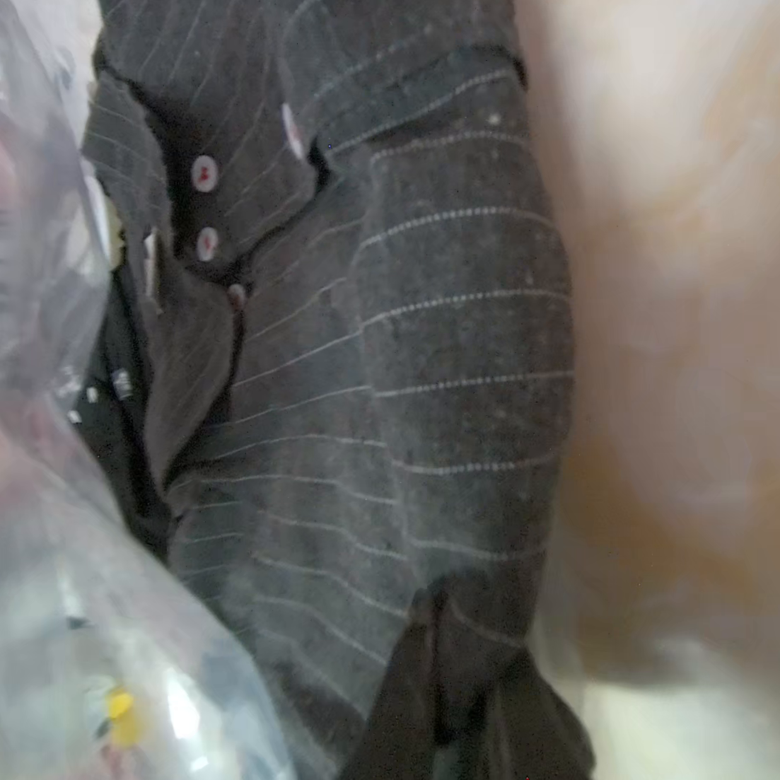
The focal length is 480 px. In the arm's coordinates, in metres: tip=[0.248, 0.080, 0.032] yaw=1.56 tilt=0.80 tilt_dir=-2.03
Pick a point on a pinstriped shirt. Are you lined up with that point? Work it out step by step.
Pinstriped shirt: at (358, 421)
Where the gripper would land, going straight down: (532, 568)
Offset right in the image: about -0.037 m
Offset up in the image: about 0.031 m
Image right, in the arm's axes = (cos(yaw), sin(yaw)) = (cos(1.56), sin(1.56)) = (0.011, 1.000)
Image up, in the arm's axes = (-sin(yaw), cos(yaw)) = (-1.000, 0.011)
Move = offset right * image right + offset up * image up = -0.037 * (0.011, 1.000) + 0.031 * (-1.000, 0.011) = (-0.031, -0.037) m
Target = tip + move = (0.248, 0.080) + (-0.031, -0.037) = (0.217, 0.043) m
Length of the move = sqrt((-0.031)^2 + (-0.037)^2) = 0.048 m
Lined up (within 0.02 m)? 0.048 >= 0.02, so no
